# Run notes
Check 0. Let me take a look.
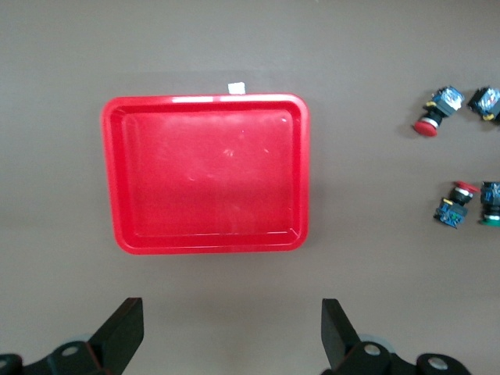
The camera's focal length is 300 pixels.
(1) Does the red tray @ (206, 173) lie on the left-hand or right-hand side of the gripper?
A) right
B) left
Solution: B)
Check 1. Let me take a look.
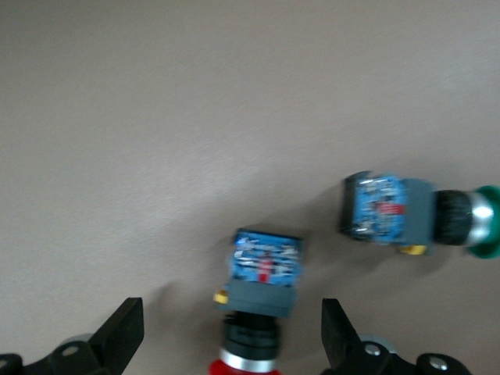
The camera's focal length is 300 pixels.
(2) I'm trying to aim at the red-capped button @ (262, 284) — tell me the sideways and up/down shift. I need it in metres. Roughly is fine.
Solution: 0.02 m right / 0.02 m up
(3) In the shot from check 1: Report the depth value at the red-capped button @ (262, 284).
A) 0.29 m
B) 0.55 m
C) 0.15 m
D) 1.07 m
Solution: C)
